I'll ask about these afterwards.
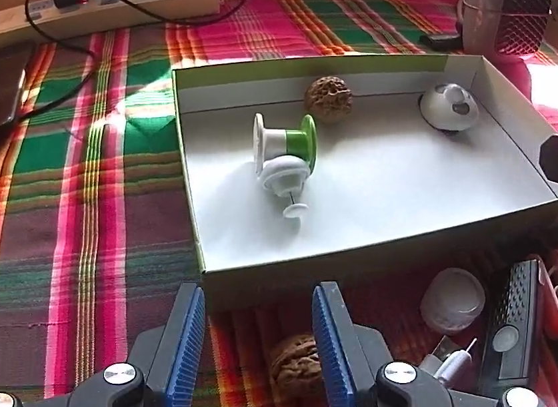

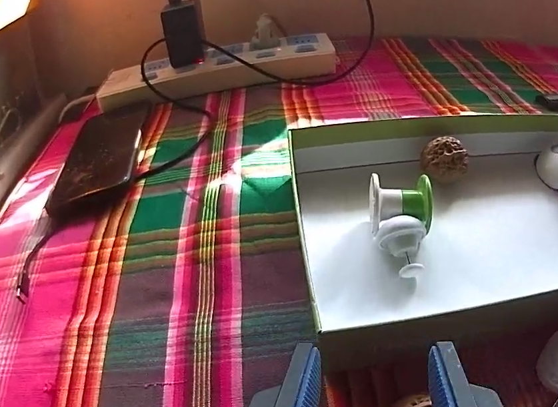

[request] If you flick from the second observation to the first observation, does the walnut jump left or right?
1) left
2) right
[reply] 1
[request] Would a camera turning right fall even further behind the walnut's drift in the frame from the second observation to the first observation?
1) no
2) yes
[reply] 2
